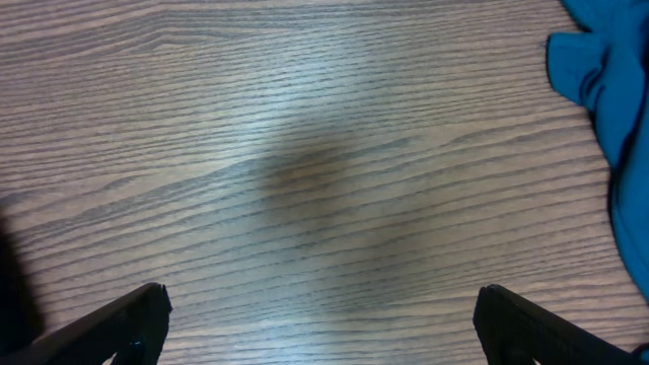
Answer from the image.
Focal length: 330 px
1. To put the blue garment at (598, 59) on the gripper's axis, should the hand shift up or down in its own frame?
Up.
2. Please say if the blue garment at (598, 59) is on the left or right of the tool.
Right.
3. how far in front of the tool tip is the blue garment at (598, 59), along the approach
14.9 centimeters.
